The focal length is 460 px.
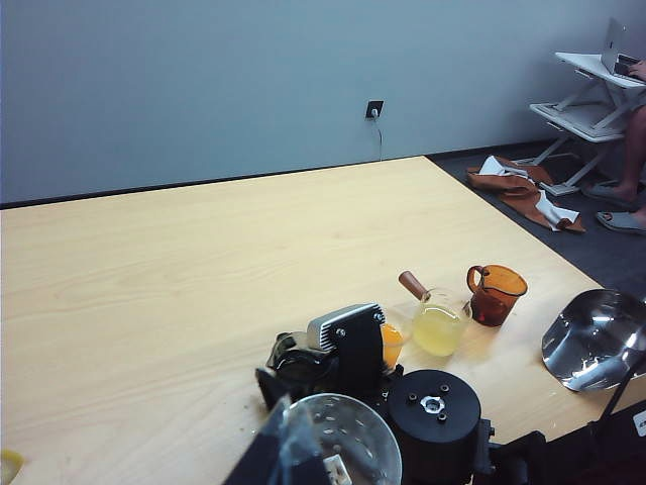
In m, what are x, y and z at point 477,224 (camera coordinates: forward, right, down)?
(0.803, 0.256, -0.033)

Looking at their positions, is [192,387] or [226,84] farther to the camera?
[226,84]

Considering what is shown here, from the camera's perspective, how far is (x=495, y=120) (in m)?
2.895

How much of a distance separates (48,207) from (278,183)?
341mm

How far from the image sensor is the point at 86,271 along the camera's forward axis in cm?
55.1

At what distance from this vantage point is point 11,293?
50.4cm

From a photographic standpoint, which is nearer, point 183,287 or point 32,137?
point 183,287

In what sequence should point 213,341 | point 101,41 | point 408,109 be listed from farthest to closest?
point 408,109, point 101,41, point 213,341

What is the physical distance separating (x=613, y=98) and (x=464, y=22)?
3.788 feet

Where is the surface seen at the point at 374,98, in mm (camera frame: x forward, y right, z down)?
(2316, 219, -733)

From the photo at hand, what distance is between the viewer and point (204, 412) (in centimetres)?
43.5

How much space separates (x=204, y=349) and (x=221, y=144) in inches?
66.56

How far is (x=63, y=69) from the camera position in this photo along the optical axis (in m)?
1.556

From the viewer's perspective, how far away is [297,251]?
2.145 ft

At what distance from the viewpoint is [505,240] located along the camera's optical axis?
77.9cm

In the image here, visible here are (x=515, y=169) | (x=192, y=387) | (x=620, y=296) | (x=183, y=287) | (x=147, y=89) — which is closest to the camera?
(x=192, y=387)

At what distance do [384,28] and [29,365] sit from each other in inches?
80.59

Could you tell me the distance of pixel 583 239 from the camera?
2.440 m

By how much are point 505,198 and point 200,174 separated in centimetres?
171.4

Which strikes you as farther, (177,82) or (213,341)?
(177,82)

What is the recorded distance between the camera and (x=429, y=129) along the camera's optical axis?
2.655m

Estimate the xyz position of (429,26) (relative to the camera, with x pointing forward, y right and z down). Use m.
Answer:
(2.201, 0.468, -1.036)

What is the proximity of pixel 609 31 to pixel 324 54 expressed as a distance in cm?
156.2
